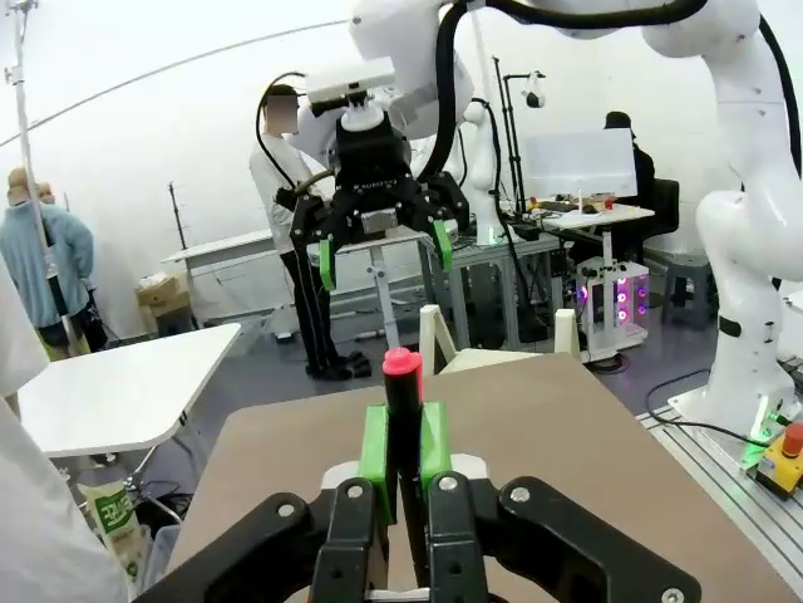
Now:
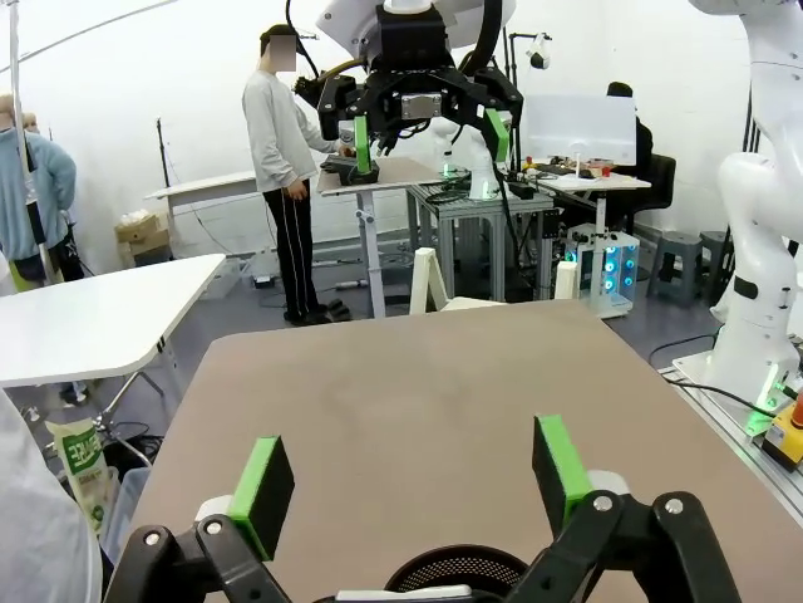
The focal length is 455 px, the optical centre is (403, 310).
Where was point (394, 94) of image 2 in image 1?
[355, 213]
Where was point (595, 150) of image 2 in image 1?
[595, 184]
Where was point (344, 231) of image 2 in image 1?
[361, 281]
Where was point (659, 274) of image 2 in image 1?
[672, 299]
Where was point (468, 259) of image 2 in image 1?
[482, 301]
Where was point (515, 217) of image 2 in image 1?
[522, 259]
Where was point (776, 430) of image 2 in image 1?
[767, 462]
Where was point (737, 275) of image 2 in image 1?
[721, 315]
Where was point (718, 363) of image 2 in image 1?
[711, 399]
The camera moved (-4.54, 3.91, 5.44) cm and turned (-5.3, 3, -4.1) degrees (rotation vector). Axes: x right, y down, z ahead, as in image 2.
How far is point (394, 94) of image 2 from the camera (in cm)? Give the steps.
Match in image 1: (355, 213)
Lens distortion: too large to triangulate
Estimated depth ≈ 32.0 cm
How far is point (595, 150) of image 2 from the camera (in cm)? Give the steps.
Match in image 1: (595, 184)
Lens distortion: too large to triangulate
Estimated depth ≈ 221.3 cm
